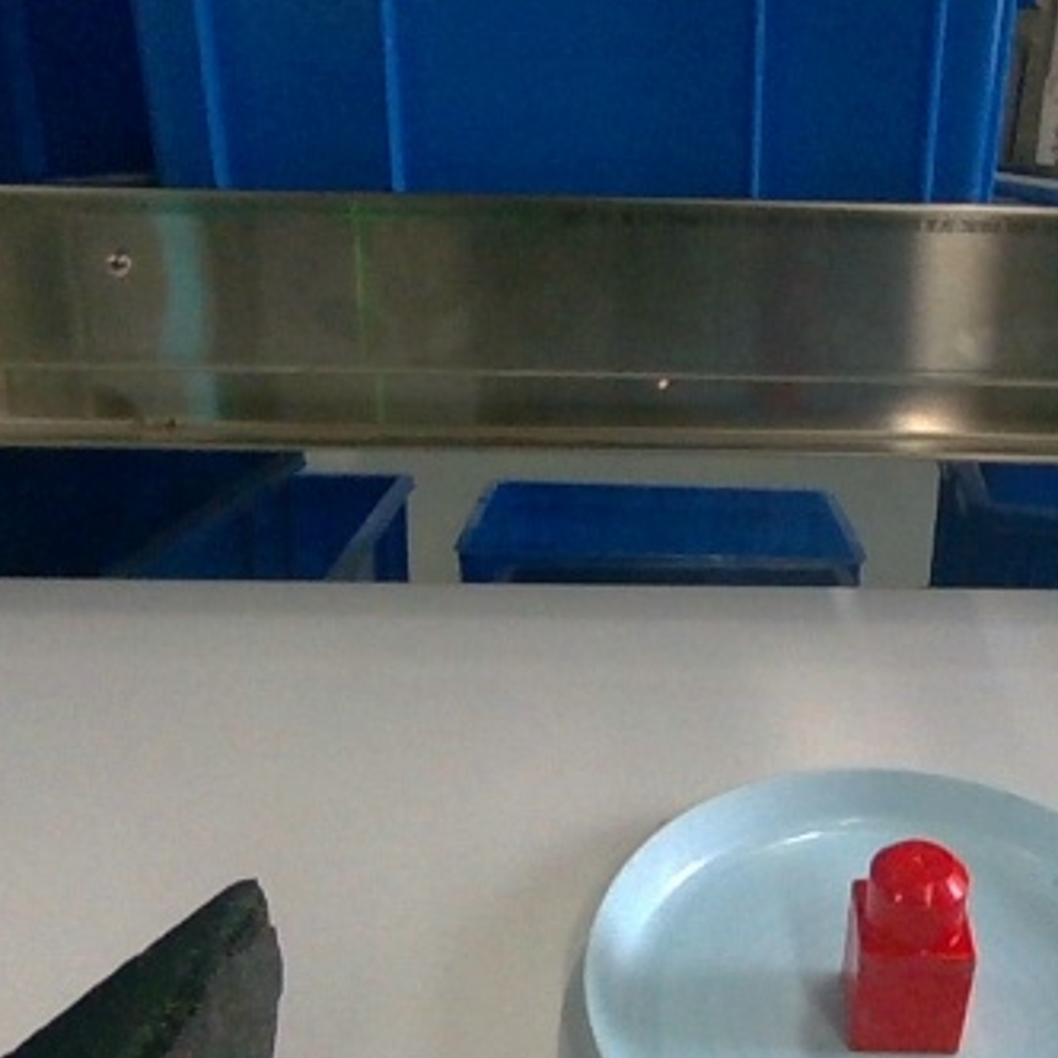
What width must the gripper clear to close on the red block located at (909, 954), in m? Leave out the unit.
0.034
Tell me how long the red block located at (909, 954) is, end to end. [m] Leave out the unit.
0.058
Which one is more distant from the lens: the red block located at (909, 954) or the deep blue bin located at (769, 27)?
deep blue bin
